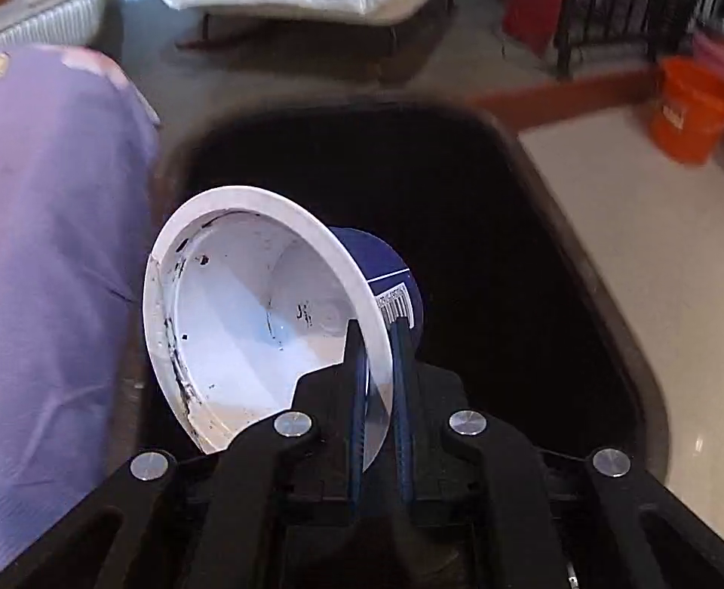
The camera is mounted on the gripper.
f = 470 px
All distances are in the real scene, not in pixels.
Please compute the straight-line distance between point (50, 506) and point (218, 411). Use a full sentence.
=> The actual distance between point (50, 506) and point (218, 411) is close to 7.2 centimetres.
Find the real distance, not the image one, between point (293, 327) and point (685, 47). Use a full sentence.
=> The estimated distance from point (685, 47) to point (293, 327) is 200.4 centimetres.
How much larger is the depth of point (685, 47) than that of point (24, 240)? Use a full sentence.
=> Compared with point (24, 240), point (685, 47) is farther from the lens by 115.9 centimetres.
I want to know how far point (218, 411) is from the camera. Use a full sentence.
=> The camera sees point (218, 411) at a depth of 15.2 centimetres.
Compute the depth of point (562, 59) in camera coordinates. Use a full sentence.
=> Looking through the camera, point (562, 59) is about 116.8 centimetres away.
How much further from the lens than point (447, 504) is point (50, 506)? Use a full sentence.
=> Point (50, 506) is farther from the camera than point (447, 504) by 4.8 centimetres.
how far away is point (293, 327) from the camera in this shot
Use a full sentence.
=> The depth of point (293, 327) is 15.0 centimetres.
